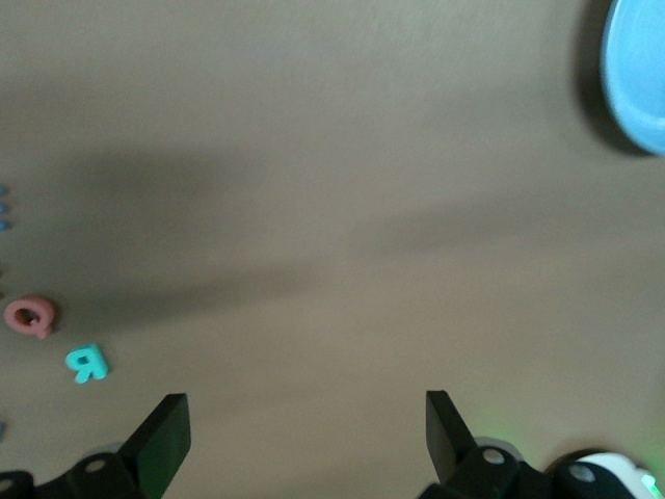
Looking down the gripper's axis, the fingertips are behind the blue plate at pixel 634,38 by 18 centimetres.
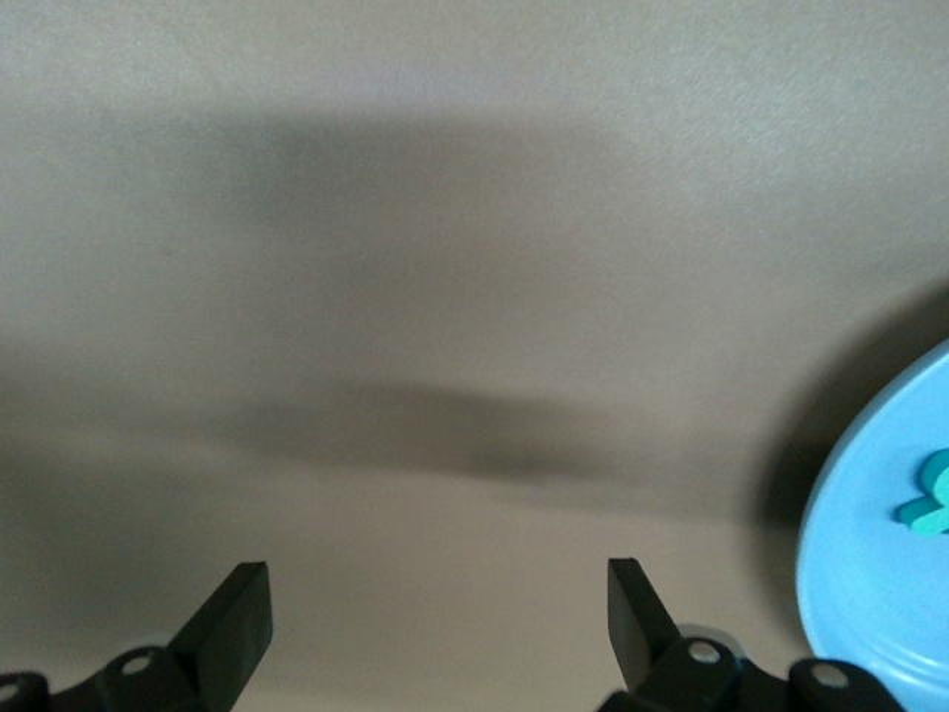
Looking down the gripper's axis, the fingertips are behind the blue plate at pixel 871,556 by 5 centimetres.
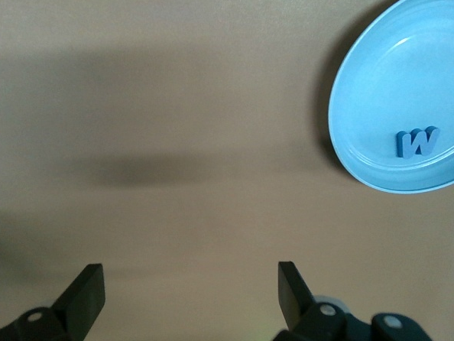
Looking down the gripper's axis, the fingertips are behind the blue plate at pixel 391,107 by 14 centimetres.
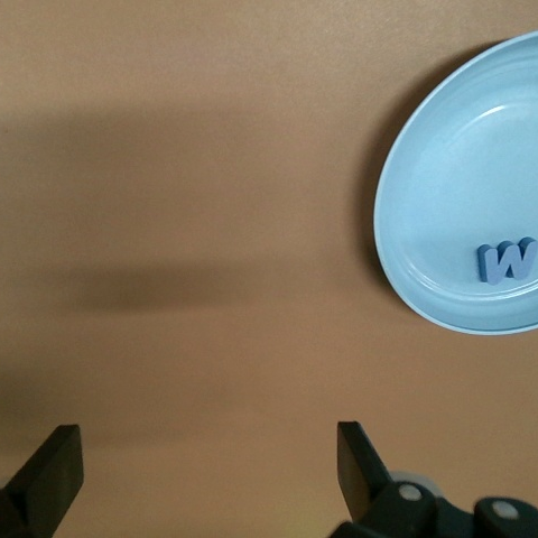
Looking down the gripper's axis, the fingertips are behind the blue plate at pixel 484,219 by 14 centimetres.
